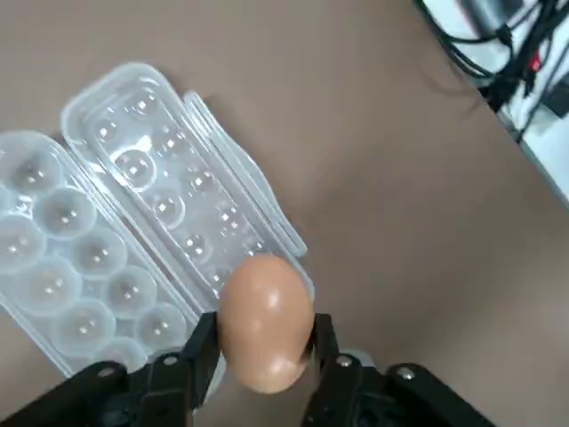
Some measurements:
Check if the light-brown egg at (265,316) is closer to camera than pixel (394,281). Yes
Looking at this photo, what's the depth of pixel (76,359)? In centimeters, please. 31 centimeters
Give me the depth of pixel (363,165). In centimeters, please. 37 centimeters
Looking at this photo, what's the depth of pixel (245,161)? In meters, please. 0.33 meters
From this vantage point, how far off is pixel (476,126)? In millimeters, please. 384 millimeters
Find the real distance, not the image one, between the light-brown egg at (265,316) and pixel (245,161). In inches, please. 8 inches
